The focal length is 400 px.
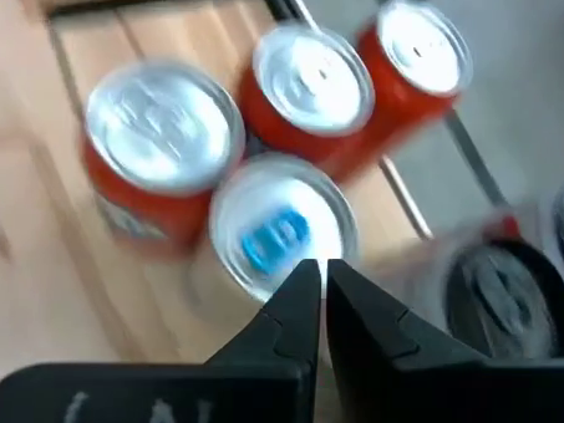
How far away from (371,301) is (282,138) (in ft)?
0.356

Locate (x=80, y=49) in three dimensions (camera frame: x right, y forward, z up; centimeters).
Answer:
(-16.2, 32.6, 13.1)

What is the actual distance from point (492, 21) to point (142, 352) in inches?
83.69

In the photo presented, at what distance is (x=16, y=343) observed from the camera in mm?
255

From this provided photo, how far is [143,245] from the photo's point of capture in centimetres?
19.8

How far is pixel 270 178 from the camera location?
0.150 meters

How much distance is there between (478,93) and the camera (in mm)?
1665

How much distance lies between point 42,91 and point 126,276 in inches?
6.13

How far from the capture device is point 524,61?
181.7 cm

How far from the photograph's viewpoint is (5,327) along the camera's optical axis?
0.256m

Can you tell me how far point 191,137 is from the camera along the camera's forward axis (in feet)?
0.497

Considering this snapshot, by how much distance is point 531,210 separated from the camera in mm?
162

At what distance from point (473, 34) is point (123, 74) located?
2001 millimetres

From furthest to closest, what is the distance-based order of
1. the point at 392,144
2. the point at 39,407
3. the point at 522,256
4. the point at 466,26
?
the point at 466,26 > the point at 392,144 > the point at 522,256 > the point at 39,407

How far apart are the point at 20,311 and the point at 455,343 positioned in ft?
0.922

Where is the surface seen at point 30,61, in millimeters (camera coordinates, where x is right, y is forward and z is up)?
(-193, 310, 115)

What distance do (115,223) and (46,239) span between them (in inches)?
5.34

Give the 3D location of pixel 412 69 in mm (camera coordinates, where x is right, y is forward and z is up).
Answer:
(65, 197, 70)

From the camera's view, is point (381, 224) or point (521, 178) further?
point (521, 178)

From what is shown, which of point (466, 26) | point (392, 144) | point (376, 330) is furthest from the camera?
point (466, 26)

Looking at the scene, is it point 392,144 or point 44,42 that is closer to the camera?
point 392,144

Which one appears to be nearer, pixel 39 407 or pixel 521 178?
pixel 39 407

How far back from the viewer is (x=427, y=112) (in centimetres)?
20.4
